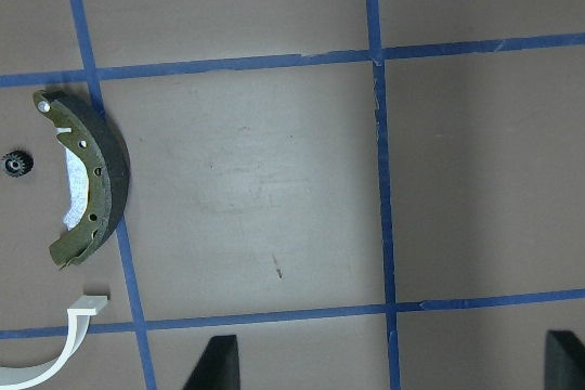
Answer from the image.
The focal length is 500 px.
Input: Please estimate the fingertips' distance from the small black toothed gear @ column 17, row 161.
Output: 40.5 cm
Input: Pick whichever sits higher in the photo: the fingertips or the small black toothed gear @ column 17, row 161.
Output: the small black toothed gear @ column 17, row 161
